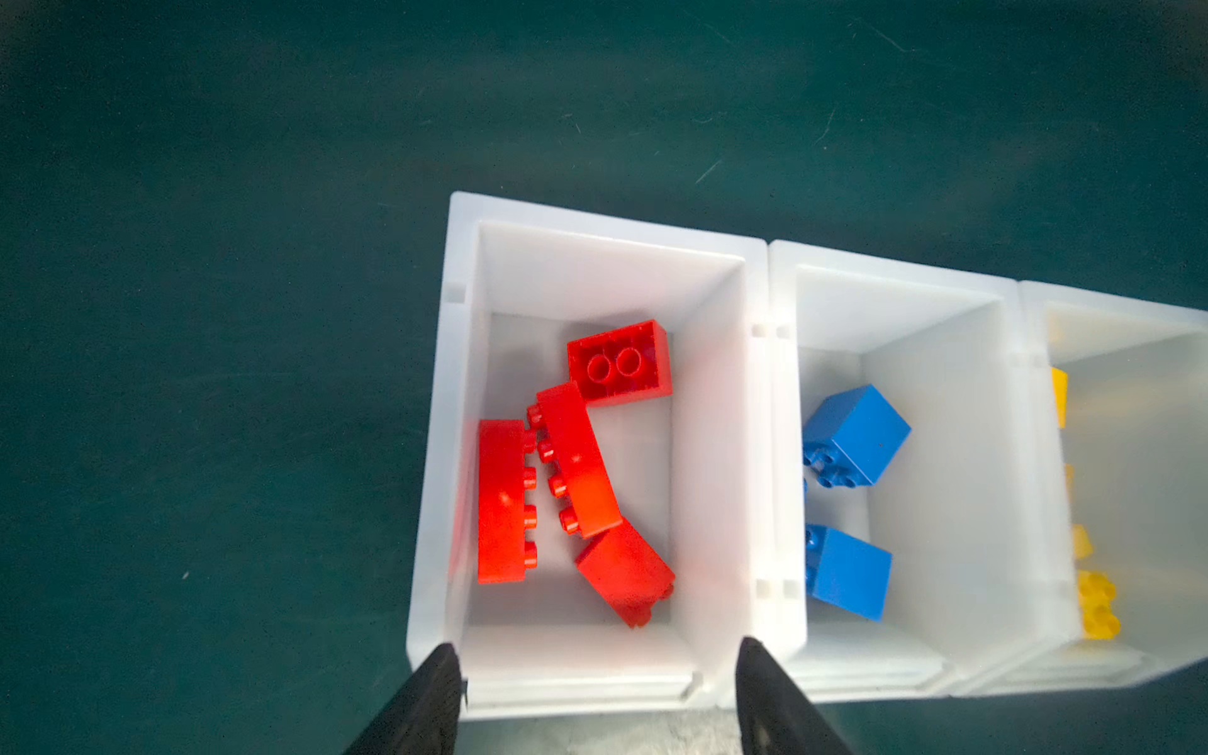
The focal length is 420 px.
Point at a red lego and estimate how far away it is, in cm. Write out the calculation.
Location: (618, 363)
Edge pixels: (569, 373), (669, 356)
Size in pixels = √((669 − 569)² + (373 − 356)²) = 101 px
Real size ≈ 5.0 cm
Depth = focal length × real size / size in pixels = 420 × 5.0 / 101 = 20.8 cm
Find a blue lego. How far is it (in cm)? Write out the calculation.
Location: (853, 436)
Edge pixels: (818, 481), (884, 399)
Size in pixels = √((884 − 818)² + (481 − 399)²) = 105 px
Real size ≈ 5.2 cm
Depth = focal length × real size / size in pixels = 420 × 5.2 / 105 = 20.8 cm
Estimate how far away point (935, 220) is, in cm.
27.9
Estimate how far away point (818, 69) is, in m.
0.281
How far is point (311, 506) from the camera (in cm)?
19.5
